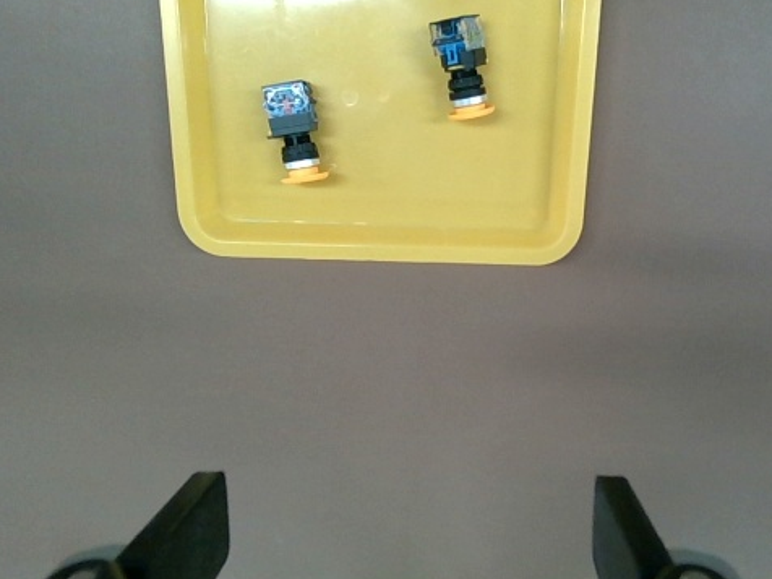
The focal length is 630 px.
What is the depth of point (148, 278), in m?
0.554
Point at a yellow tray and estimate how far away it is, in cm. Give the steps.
Position in the image: (195, 81)
Endpoints: (166, 79), (594, 94)
Span in pixels = sqrt((594 - 166)^2 + (94 - 79)^2) = 428 px
True span: about 33.6 cm
Distance from the camera = focal length * true span / span in pixels = 630 * 33.6 / 428 = 49.5 cm
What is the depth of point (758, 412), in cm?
58.6
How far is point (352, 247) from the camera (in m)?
0.525
